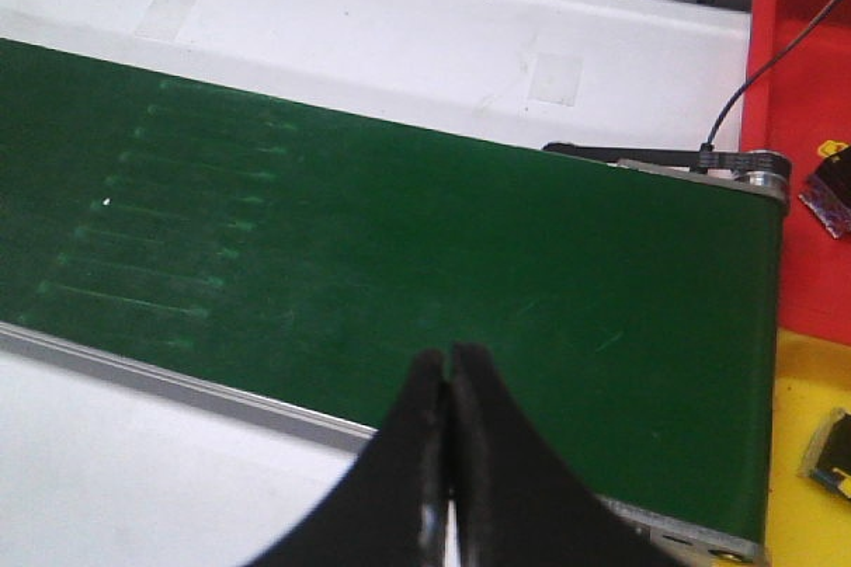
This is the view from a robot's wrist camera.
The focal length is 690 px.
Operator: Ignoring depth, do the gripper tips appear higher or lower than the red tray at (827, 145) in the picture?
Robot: Lower
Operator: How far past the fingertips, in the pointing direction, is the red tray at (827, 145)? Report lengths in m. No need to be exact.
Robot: About 0.26 m
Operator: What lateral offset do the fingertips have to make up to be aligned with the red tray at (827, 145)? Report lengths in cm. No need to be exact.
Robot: 20 cm to the right
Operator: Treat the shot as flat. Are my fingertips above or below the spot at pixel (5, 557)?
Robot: Above
